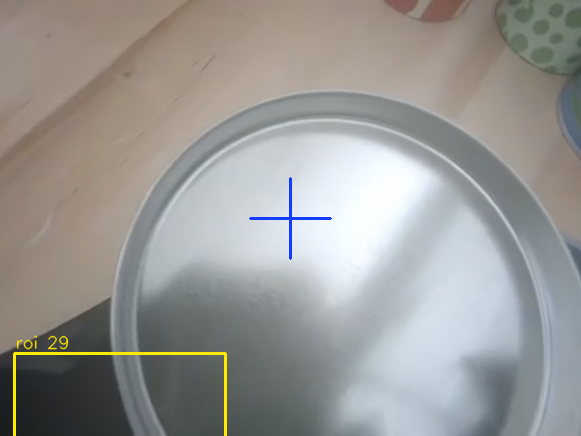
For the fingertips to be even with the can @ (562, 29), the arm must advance 113 millimetres.
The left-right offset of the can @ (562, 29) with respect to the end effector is 132 millimetres to the right.
